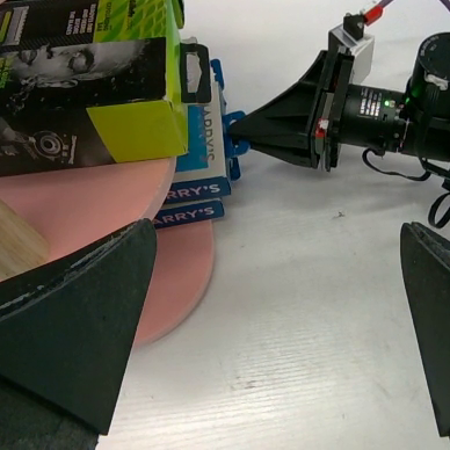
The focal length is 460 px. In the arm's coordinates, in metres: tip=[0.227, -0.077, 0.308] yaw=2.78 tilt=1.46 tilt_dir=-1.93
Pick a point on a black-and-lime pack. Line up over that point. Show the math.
Black-and-lime pack: pixel (58, 84)
Going straight down, the gripper lands at: (286, 382)
Gap right in the image ≈ -0.126 m
Gap up in the image ≈ 0.110 m
Image right, in the arm's axes = (cos(yaw), sin(yaw)) = (cos(2.78), sin(2.78)) = (-0.935, 0.354)
Image up, in the arm's axes = (-sin(yaw), cos(yaw)) = (-0.354, -0.935)
Move = gap right · image right + gap up · image up = -0.126 · (-0.935, 0.354) + 0.110 · (-0.354, -0.935) = (0.079, -0.147) m
New position = tip + move = (0.227, -0.077) + (0.079, -0.147) = (0.306, -0.224) m
Distance to move = √(0.079² + (-0.147)²) = 0.167 m
Lined up already (within 0.02 m)? 0.167 ≥ 0.02, so no
